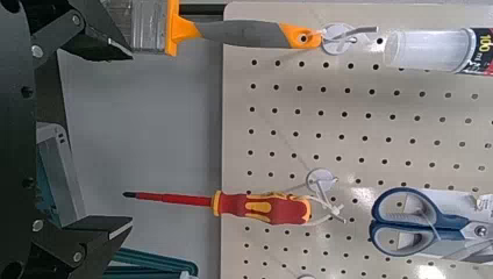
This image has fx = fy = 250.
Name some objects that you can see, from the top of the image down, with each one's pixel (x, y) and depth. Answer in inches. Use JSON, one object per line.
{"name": "white pegboard hook", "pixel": [333, 43], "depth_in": 11.4}
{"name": "clear plastic tube container", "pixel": [435, 50], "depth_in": 7.6}
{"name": "beige pegboard", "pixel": [287, 114], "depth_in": 12.6}
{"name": "white pegboard hook", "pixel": [320, 181], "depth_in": 13.1}
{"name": "red yellow screwdriver", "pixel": [271, 208], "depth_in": 9.8}
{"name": "blue handled scissors", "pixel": [429, 226], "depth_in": 9.4}

